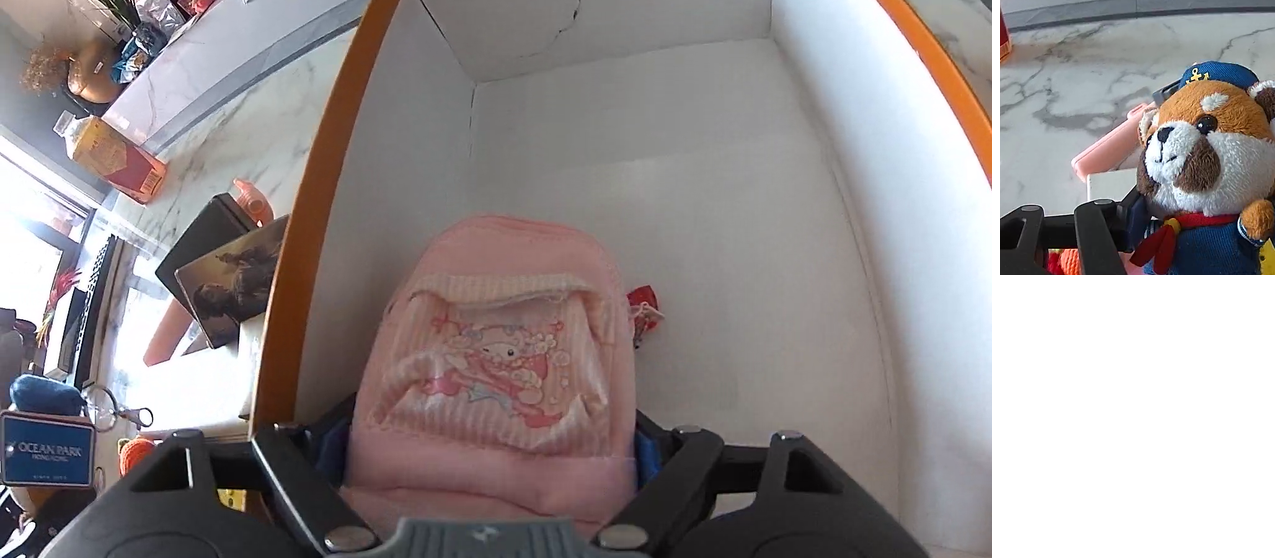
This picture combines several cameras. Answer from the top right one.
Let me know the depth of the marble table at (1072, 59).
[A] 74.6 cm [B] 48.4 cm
[B] 48.4 cm
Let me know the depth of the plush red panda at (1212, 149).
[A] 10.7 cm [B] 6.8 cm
[A] 10.7 cm
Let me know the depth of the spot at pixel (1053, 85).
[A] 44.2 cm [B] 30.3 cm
[A] 44.2 cm
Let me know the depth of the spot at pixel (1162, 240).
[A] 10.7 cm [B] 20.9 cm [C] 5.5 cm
[A] 10.7 cm
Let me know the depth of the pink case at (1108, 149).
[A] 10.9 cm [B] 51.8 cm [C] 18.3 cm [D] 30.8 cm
[D] 30.8 cm
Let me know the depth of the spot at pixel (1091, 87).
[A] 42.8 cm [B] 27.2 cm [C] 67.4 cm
[A] 42.8 cm
